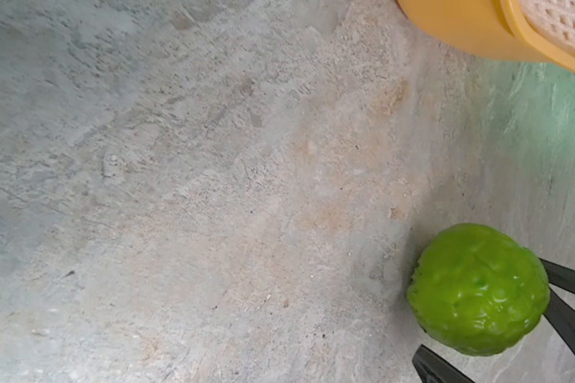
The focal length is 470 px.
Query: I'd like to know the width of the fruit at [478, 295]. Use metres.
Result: 0.070 m
